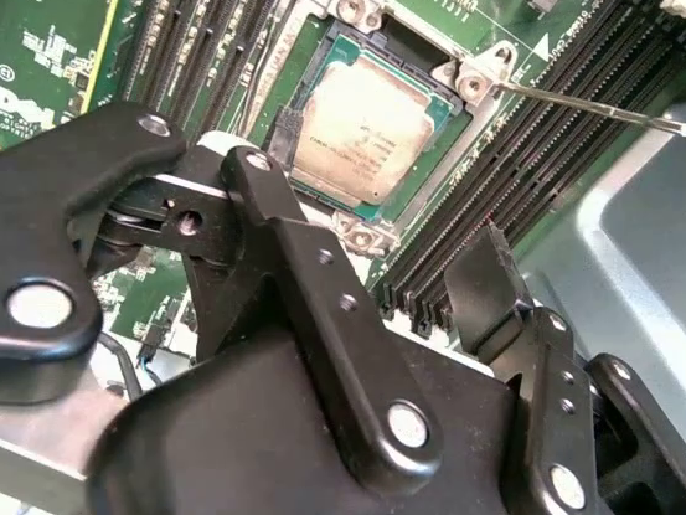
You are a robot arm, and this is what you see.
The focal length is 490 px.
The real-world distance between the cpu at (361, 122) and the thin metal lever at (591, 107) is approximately 0.072 m.
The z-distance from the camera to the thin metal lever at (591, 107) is 0.126 m.
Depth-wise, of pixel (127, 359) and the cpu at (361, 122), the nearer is the cpu at (361, 122).
